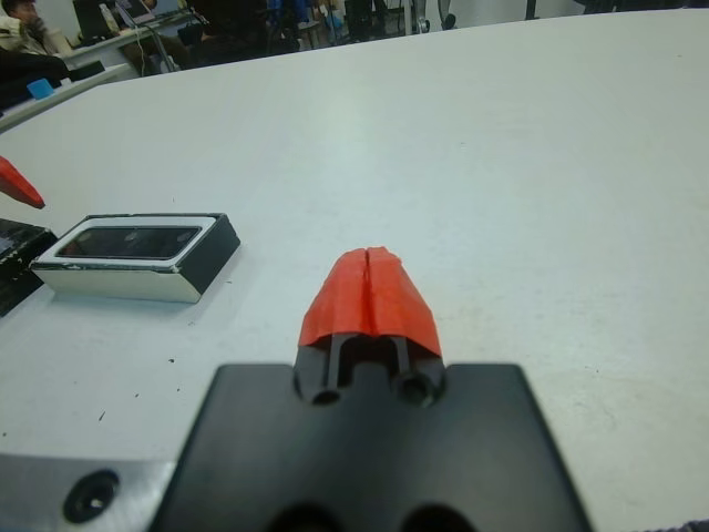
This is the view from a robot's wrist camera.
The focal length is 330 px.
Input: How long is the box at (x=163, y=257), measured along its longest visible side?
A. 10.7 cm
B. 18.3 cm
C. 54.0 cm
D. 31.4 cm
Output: A
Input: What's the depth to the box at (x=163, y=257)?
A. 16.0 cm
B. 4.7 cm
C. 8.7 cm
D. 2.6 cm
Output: A
